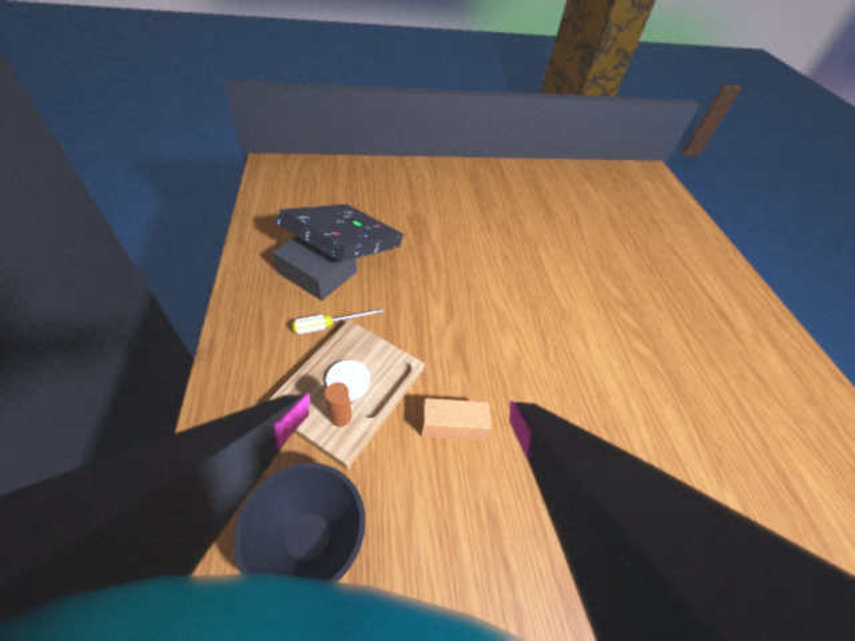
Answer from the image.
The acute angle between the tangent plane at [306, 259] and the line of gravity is 90 degrees.
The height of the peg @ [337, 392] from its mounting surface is 0.05 m.
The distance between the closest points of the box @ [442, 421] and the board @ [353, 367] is 0.03 m.
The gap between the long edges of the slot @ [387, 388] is 0.02 m.
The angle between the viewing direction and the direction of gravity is 39 degrees.
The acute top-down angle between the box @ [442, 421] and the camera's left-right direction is 1 degree.
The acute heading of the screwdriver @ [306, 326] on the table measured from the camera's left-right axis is 18 degrees.
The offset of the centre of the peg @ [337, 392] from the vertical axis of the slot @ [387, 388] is 0.06 m.
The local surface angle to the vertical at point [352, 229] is 64 degrees.
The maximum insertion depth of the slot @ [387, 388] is 0.01 m.
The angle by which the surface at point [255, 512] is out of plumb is 30 degrees.
